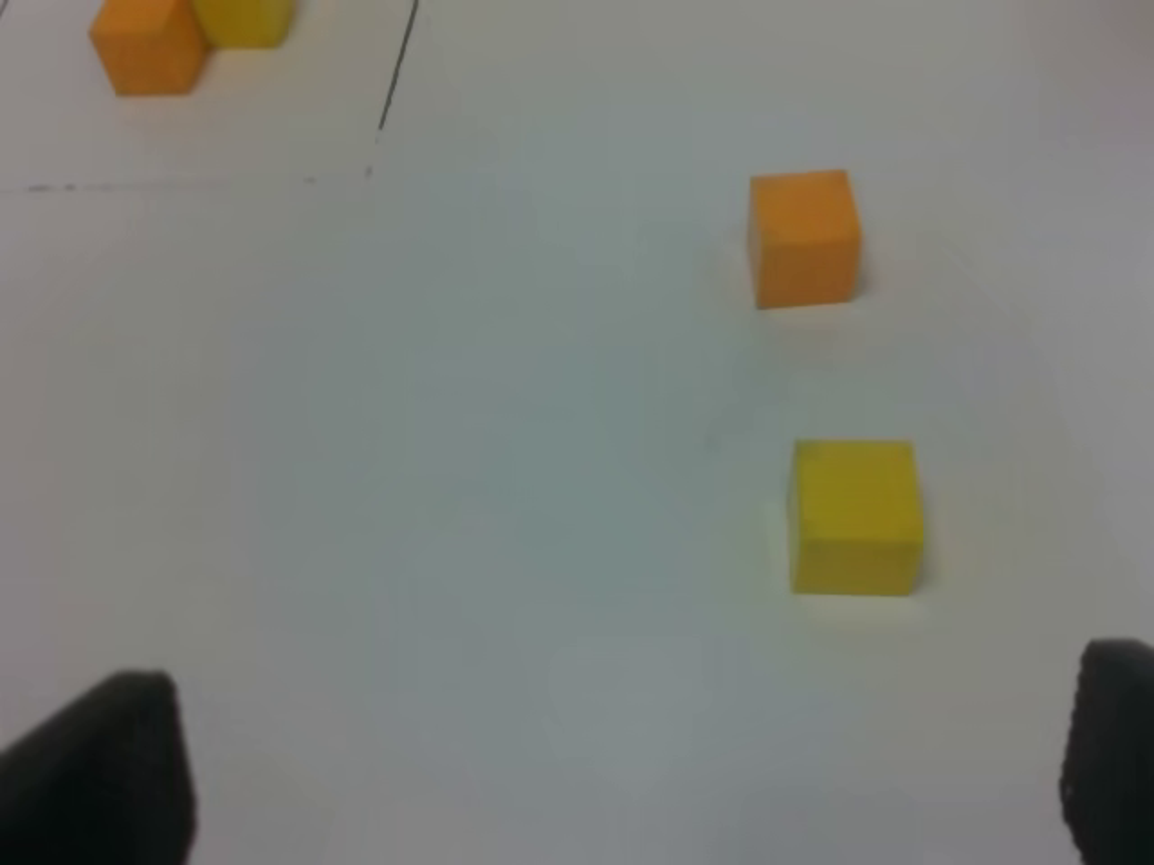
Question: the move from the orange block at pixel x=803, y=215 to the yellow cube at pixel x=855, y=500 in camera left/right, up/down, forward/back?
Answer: 0.0 centimeters to the right, then 10.6 centimeters down, then 8.1 centimeters back

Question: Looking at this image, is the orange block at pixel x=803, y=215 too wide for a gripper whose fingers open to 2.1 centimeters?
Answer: yep

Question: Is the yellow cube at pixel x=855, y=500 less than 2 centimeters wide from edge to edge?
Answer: nope

